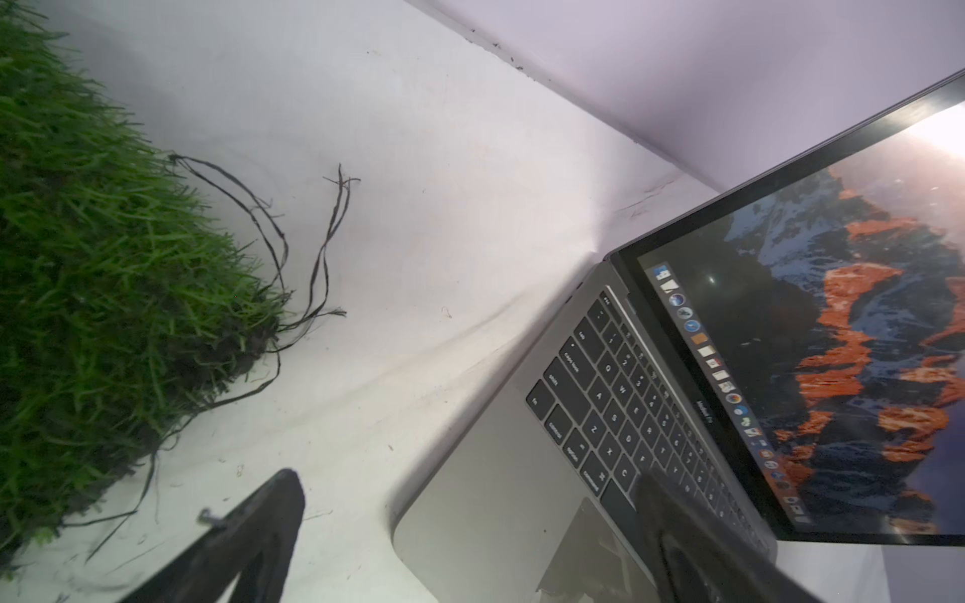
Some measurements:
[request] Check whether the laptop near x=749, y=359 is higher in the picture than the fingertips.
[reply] Yes
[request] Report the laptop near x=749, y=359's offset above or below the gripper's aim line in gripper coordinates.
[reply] 62 mm down
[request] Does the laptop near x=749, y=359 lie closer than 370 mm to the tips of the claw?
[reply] Yes
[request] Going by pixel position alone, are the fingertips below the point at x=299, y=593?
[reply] No
